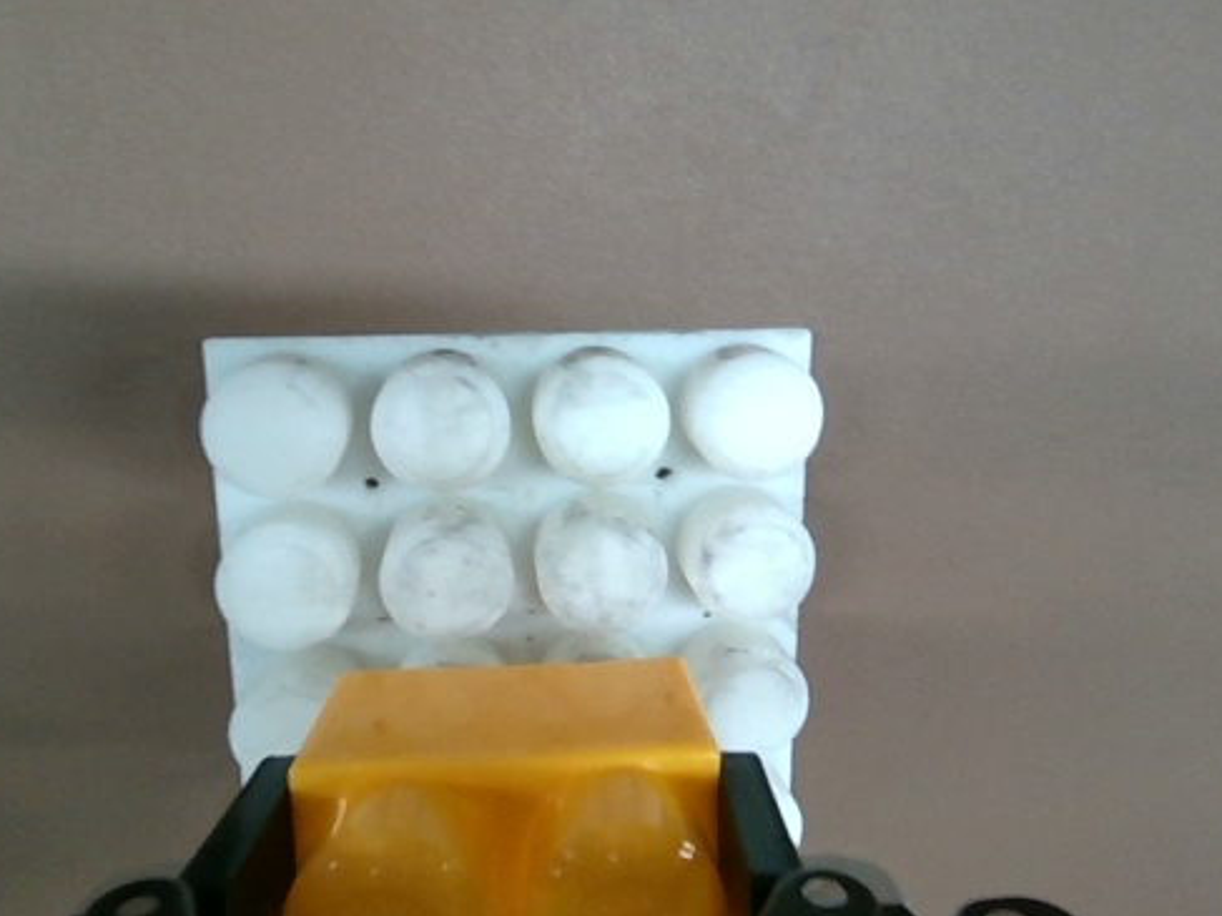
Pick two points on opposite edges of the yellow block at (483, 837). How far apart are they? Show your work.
Actual size: about 6.0 cm
Opposite edges: (298, 845), (714, 828)
Size in the image = sqrt((714 - 298)^2 + (845 - 828)^2) = 416 px
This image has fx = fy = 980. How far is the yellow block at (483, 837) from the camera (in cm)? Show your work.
Distance = focal length * actual size / size in the image = 980 * 6.0 / 416 = 14.1 cm
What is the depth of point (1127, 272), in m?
0.22
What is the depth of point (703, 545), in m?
0.20
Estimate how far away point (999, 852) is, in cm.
25.2
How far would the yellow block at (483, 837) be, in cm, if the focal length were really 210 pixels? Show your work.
Distance = focal length * actual size / size in the image = 210 * 6.0 / 416 = 3.0 cm
